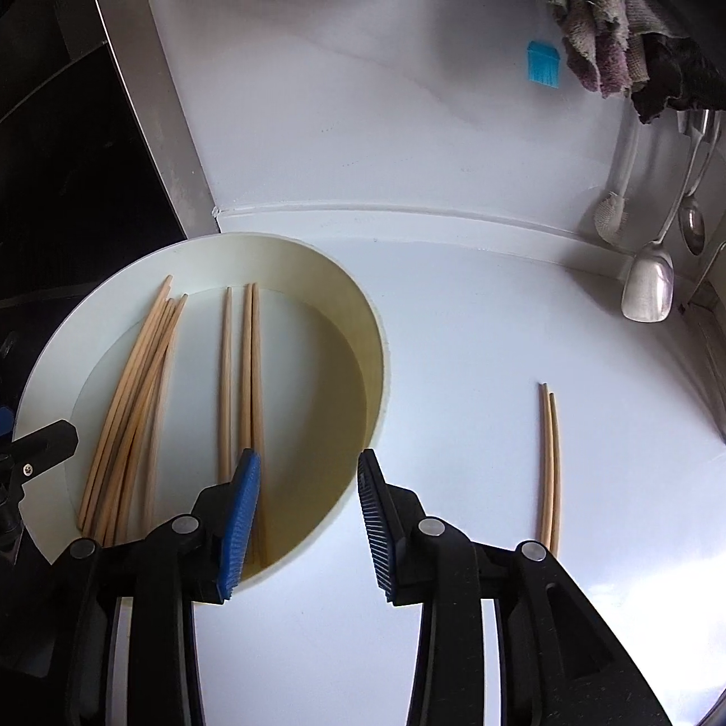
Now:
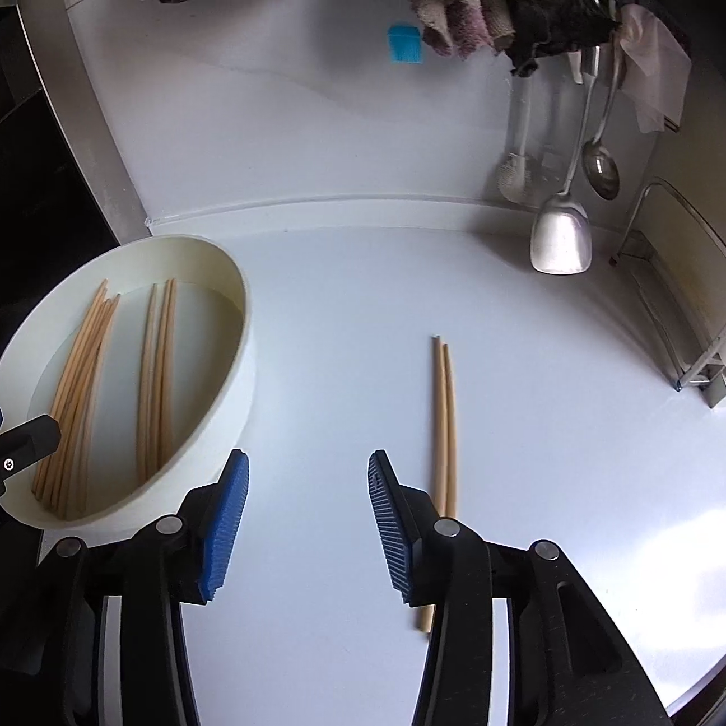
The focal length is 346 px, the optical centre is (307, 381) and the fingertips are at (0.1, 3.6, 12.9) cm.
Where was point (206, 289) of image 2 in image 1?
[297, 300]
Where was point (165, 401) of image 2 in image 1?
[256, 429]
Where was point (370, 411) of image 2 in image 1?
[476, 451]
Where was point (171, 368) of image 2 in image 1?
[259, 388]
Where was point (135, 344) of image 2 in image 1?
[210, 354]
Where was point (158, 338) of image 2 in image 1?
[239, 352]
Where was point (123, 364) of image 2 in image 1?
[195, 376]
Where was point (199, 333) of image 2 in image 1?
[292, 352]
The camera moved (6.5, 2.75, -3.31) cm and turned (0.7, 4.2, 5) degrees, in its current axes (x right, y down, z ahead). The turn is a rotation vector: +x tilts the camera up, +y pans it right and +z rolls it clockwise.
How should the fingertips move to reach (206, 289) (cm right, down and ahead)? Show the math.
Same point in image 1: (297, 300)
Lens distortion: too large to triangulate
Estimated depth ≈ 33.1 cm
Right of the camera ≈ -10.2 cm
Down from the camera ≈ -9.3 cm
From the fingertips = (right, down, depth) - fingertips = (-10.2, -9.3, 33.1) - (0.1, 3.6, 12.9) = (-10.3, -12.9, 20.2) cm
Between the fingers? no
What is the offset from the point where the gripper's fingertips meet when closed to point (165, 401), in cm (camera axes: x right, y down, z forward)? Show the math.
Same point in image 1: (256, 429)
Lens distortion: too large to triangulate
Estimated depth ≈ 26.1 cm
Right of the camera ≈ -11.4 cm
Down from the camera ≈ 1.6 cm
From the fingertips = (right, down, depth) - fingertips = (-11.4, 1.6, 26.1) - (0.1, 3.6, 12.9) = (-11.5, -2.0, 13.2) cm
Between the fingers? no
